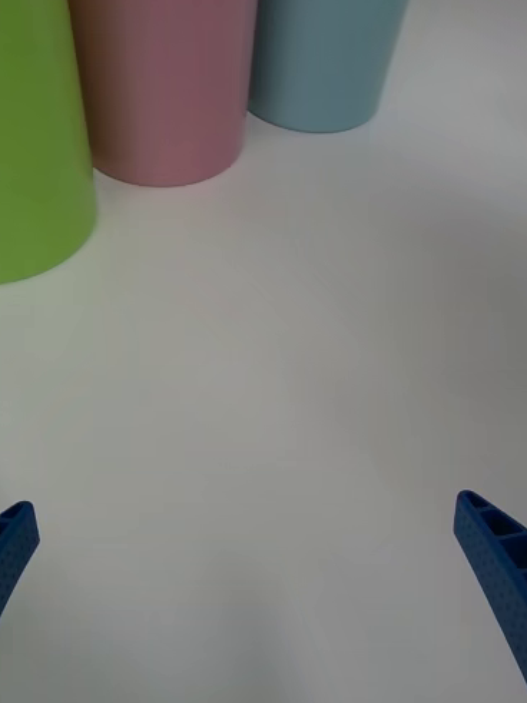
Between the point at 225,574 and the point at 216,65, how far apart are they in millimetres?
342

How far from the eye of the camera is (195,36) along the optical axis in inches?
14.87

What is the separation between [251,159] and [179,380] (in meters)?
0.248

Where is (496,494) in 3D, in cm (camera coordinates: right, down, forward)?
(12.9, 8.0, 31.3)

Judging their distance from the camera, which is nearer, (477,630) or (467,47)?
(477,630)

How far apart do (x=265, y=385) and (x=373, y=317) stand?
9.8 centimetres

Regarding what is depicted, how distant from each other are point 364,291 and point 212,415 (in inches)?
5.98

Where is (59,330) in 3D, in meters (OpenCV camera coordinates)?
(-0.136, -0.014, 0.373)

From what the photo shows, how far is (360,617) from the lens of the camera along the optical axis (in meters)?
0.268

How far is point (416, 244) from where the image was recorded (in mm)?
448

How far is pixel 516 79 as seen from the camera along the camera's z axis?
633 mm

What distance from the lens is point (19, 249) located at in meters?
0.377

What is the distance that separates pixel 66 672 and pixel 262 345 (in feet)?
0.697

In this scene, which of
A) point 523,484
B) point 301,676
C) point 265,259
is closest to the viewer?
point 301,676

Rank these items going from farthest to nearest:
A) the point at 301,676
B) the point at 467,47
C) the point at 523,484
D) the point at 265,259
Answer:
1. the point at 467,47
2. the point at 265,259
3. the point at 523,484
4. the point at 301,676

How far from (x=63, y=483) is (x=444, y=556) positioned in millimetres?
205

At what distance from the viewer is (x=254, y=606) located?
0.879 ft

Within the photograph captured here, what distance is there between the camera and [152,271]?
41.2cm

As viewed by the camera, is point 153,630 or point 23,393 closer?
point 153,630

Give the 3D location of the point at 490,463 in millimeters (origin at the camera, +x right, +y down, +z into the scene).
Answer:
(131, 64, 325)

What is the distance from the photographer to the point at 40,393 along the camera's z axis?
341 mm

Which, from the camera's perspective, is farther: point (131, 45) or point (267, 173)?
point (267, 173)

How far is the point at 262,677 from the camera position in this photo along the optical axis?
0.249m
